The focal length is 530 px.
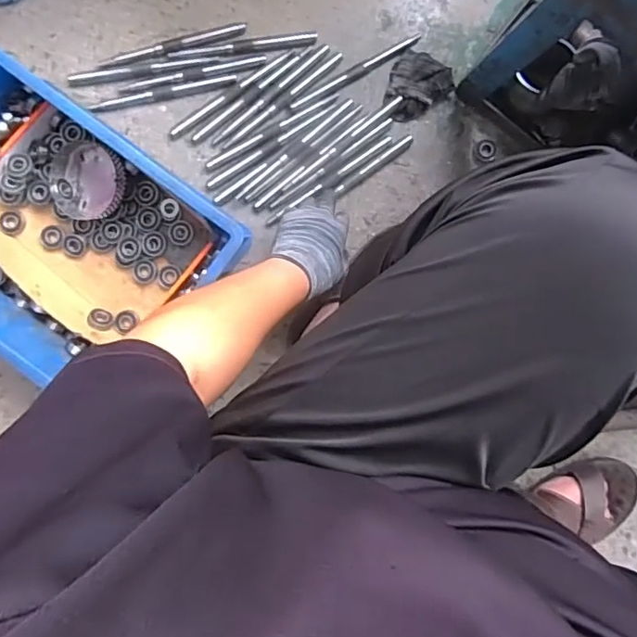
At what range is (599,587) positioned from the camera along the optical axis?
12.74 inches

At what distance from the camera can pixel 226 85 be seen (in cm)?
73.1

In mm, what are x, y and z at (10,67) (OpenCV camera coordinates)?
(-375, -310, 610)

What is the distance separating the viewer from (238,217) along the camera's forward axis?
76.4 cm

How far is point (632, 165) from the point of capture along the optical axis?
0.31 metres

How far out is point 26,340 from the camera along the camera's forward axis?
698 millimetres

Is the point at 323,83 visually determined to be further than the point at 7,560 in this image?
Yes

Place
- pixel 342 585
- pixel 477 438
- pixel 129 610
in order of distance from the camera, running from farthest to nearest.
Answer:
pixel 477 438, pixel 342 585, pixel 129 610

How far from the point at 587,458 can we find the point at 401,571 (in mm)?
702

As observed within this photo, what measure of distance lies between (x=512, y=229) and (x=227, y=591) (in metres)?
0.24

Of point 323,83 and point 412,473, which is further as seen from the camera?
point 323,83

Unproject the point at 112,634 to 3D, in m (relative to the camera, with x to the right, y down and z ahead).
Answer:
(-0.060, 0.089, 0.174)

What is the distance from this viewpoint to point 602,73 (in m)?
0.59

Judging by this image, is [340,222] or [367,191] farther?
[367,191]

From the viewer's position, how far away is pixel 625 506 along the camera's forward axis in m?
0.83

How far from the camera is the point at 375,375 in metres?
0.34

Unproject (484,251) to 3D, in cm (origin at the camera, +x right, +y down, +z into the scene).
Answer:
(10.3, -4.4, 32.4)

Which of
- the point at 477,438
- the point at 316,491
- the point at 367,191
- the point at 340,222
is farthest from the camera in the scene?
the point at 367,191

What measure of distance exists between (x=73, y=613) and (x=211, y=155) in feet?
2.21

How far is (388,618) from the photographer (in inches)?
9.02

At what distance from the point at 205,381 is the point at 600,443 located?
68.2 centimetres

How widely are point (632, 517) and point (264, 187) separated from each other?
74.6 cm

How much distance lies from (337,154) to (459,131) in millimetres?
187
